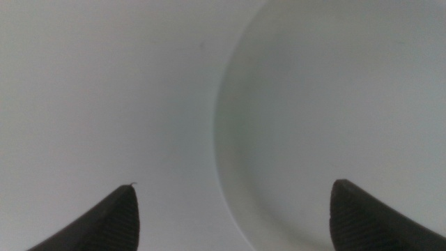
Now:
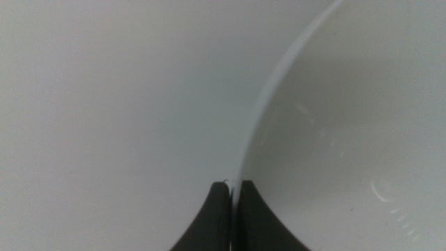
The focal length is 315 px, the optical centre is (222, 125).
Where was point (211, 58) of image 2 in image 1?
out of view
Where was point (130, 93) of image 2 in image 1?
out of view
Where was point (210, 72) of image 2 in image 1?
out of view
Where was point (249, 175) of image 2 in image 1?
moved
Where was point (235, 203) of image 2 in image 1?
on the gripper
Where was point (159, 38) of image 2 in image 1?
out of view
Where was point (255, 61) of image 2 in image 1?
out of view
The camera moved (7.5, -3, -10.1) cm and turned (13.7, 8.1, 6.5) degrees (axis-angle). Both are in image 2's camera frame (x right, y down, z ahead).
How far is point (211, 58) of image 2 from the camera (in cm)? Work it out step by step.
In image 1: out of view, so can't triangulate
Depth by eye ≈ 31.7 cm
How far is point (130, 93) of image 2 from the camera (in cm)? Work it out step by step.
In image 1: out of view, so can't triangulate
Depth by eye ≈ 29.5 cm
